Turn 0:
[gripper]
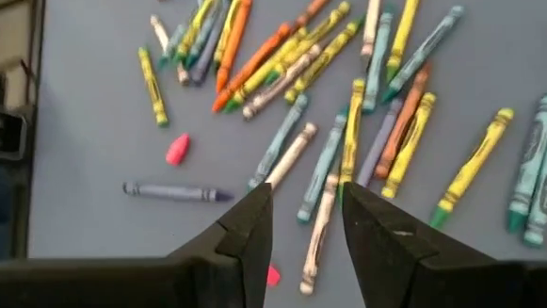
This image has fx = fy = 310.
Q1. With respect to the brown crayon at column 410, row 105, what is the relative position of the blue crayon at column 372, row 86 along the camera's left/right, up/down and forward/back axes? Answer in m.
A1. left: 0.023 metres / up: 0.014 metres / forward: 0.009 metres

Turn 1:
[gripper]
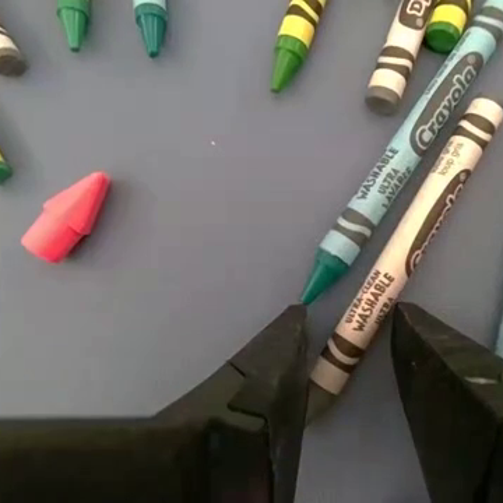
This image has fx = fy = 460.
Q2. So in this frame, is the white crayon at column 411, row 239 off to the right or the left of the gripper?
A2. right

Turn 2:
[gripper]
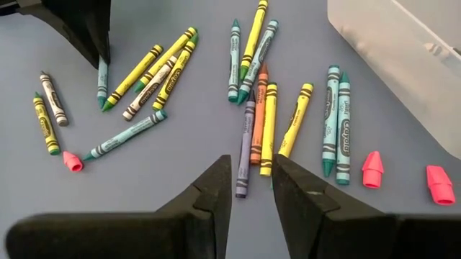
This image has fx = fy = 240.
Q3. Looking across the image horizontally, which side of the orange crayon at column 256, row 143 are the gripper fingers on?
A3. left

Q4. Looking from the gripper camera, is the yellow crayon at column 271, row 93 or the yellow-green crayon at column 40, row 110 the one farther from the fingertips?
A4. the yellow-green crayon

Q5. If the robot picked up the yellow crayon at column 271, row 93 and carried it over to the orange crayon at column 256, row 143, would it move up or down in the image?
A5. down

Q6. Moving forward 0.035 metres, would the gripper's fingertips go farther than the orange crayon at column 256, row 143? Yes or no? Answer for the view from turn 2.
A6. no

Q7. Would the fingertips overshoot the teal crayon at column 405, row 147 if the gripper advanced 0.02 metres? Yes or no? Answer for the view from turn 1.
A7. yes

